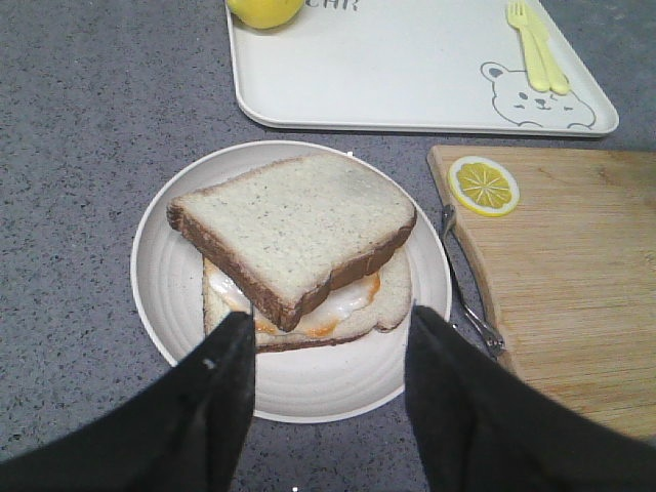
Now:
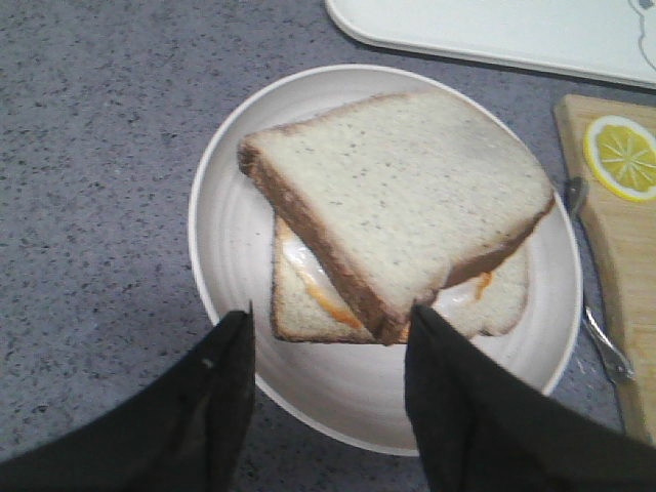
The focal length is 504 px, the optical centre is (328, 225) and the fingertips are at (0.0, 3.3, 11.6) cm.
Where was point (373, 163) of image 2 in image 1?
[274, 207]
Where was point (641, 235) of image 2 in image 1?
[499, 240]
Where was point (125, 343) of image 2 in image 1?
[85, 377]
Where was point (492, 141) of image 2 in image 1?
[369, 183]
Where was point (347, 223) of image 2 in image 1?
[252, 249]
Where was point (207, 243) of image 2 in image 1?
[149, 289]
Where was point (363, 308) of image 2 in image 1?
[266, 306]
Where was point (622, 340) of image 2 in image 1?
[494, 321]
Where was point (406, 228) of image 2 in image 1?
[299, 247]
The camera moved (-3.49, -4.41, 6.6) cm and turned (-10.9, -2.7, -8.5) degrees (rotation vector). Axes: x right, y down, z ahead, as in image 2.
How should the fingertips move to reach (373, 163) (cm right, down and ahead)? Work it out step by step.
In image 1: (274, 207)
Lens distortion: small
Corrected for the turn = (274, 207) rotated by (10.9, 2.7, 8.5) degrees = (307, 103)
Disparity in x = 307 - 373 = -66 px
Pixels from centre = 307 - 328 = -21 px
Depth = (focal length × move right - pixels from centre × move ahead) / disparity = (504 × (-3.49) - (-21) × 6.6) / (-66) = (-1758.96 - (-138.6)) / (-66) = -1620.36 / (-66) = 24.6 cm
Right of the camera = (x - centre x) × depth / focal length = (373 - 328) × 24.6 / 504 = 2.2 cm
Down from the camera = (y - centre y) × depth / focal length = (163 - 225) × 24.6 / 504 = -3.0 cm
From the fingertips = (right, down, depth) - fingertips = (2.2, -3.0, 24.6) - (0.0, 3.3, 11.6) = (2.2, -6.3, 13.0) cm
Between the fingers? no
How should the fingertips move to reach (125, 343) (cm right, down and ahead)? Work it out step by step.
In image 1: (85, 377)
Lens distortion: small
Corrected for the turn = (85, 377) rotated by (10.9, 2.7, 8.5) degrees = (109, 242)
Disparity in y = 242 - 343 = -101 px
Pixels from centre = 242 - 225 = 17 px
Depth = (focal length × move down - pixels from centre × move ahead) / disparity = (504 × (-4.41) - 17 × 6.6) / (-101) = (-2222.64 - 112.2) / (-101) = -2334.84 / (-101) = 23.1 cm
Right of the camera = (x - centre x) × depth / focal length = (125 - 328) × 23.1 / 504 = -9.3 cm
Down from the camera = (y - centre y) × depth / focal length = (343 - 225) × 23.1 / 504 = 5.4 cm
From the fingertips = (right, down, depth) - fingertips = (-9.3, 5.4, 23.1) - (0.0, 3.3, 11.6) = (-9.3, 2.1, 11.5) cm
Between the fingers? no
